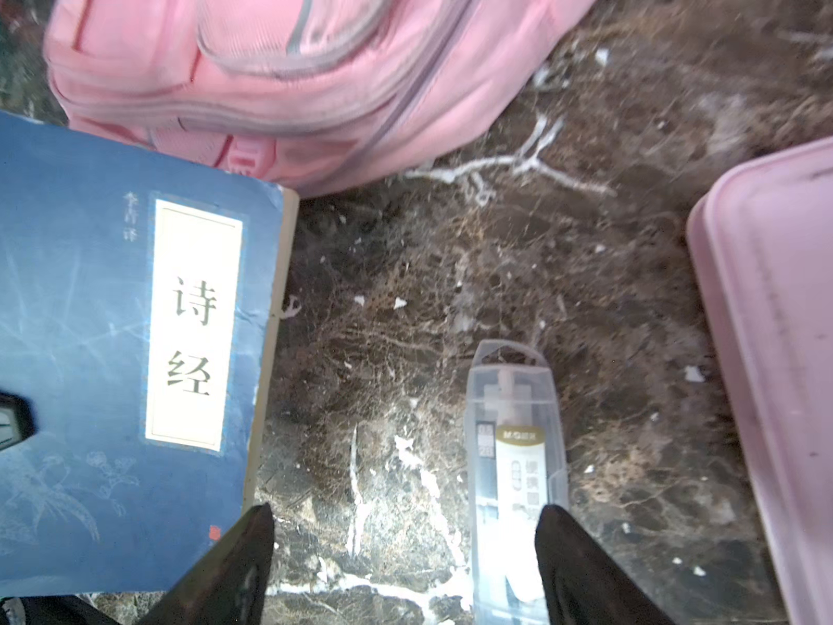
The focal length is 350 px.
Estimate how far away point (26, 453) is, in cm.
14.0
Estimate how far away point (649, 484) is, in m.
0.162
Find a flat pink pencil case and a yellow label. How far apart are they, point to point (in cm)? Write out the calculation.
Flat pink pencil case: at (815, 351), depth: about 12.3 cm
Yellow label: at (193, 336), depth: about 13.6 cm
Difference across the image: about 22.6 cm
Depth difference = 13.6 - 12.3 = 1.3 cm
Distance = sqrt(difference across the image^2 + depth difference^2) = sqrt(22.6^2 + 1.3^2) = 22.6 cm
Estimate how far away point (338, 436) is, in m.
0.225
